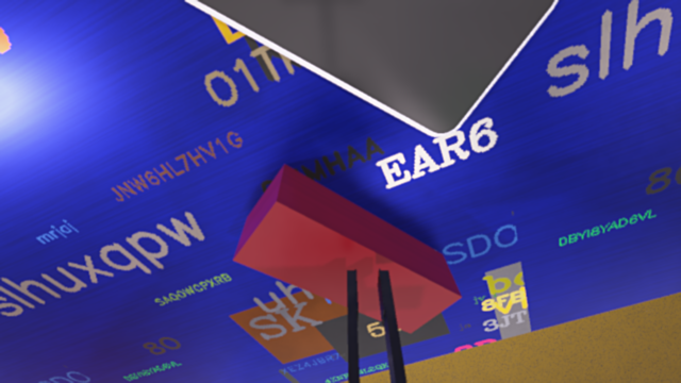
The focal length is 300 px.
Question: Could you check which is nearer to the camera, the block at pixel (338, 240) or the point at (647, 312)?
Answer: block at pixel (338, 240)

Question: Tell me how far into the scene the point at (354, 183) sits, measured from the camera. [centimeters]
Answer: 15.7

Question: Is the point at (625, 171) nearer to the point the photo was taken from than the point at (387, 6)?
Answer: No

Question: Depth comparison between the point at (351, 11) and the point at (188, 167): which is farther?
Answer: point at (188, 167)

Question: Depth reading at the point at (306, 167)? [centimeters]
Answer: 15.0

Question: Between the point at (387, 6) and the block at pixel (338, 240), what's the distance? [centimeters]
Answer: 9.4

